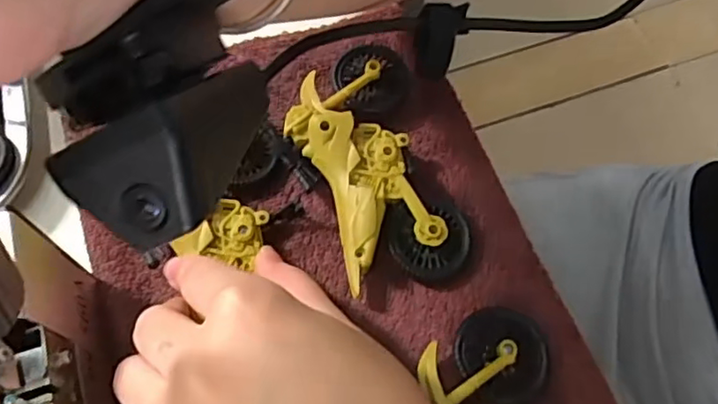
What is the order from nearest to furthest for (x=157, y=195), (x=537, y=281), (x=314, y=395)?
(x=157, y=195), (x=314, y=395), (x=537, y=281)

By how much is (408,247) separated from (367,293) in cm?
2.7

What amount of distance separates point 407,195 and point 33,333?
153 mm

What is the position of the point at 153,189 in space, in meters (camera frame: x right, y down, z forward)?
(-0.045, -0.003, 0.135)

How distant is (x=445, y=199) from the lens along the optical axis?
281 millimetres

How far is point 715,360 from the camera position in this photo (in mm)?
349

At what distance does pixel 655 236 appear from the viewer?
409 millimetres

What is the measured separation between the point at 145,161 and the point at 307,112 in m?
0.154

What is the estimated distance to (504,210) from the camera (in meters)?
0.289

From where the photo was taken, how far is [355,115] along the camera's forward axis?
292 millimetres

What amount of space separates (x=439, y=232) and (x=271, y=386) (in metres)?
0.115

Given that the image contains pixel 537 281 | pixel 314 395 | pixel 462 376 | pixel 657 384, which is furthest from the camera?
pixel 657 384

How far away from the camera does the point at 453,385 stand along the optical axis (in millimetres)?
243

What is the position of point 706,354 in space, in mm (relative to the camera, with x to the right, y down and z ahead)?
(199, 87, 352)

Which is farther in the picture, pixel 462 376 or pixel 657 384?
pixel 657 384

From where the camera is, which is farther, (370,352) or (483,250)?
(483,250)

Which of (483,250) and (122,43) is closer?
(122,43)

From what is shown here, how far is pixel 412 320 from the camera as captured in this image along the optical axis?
0.262 meters

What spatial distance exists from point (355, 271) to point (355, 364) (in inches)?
3.00

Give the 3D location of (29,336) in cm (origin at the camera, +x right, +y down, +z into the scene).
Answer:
(-10.3, 4.2, 19.2)

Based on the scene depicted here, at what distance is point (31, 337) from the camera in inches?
7.56

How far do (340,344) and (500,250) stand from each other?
11.4 centimetres

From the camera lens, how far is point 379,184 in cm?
27.5
